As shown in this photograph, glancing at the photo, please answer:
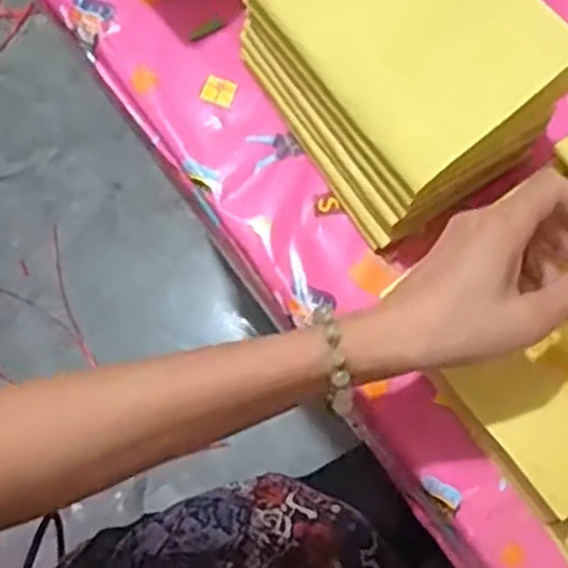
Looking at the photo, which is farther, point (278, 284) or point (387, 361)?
point (278, 284)

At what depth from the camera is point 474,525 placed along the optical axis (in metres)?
0.438

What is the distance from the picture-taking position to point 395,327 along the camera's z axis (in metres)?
0.346

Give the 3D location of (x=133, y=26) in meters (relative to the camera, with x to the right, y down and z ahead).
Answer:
(-0.099, -0.171, 0.529)

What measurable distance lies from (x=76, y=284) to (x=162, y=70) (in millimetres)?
808

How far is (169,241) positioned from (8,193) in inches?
10.83

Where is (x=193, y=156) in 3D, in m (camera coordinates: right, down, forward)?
(-0.058, -0.083, 0.513)

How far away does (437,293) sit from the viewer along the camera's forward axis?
35.1cm

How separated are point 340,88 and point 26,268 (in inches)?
38.06

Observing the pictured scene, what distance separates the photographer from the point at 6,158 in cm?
134.3

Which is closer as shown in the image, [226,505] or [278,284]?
[278,284]

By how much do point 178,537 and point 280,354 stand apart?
304 millimetres

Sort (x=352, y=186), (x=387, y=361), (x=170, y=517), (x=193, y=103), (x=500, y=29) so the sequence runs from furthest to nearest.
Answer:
(x=170, y=517) > (x=193, y=103) > (x=352, y=186) > (x=500, y=29) > (x=387, y=361)

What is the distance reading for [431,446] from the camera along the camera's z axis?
450 mm

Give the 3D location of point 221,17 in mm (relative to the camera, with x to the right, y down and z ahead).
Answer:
(-41, -179, 529)

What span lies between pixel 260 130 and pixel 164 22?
3.88 inches

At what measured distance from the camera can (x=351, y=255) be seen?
486 mm

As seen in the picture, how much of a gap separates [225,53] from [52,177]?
34.66 inches

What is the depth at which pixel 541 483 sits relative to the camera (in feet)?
1.311

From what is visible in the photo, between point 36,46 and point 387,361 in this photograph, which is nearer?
point 387,361

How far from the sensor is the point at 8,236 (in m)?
1.291

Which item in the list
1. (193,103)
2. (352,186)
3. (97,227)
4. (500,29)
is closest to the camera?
(500,29)

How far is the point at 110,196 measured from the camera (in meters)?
1.319
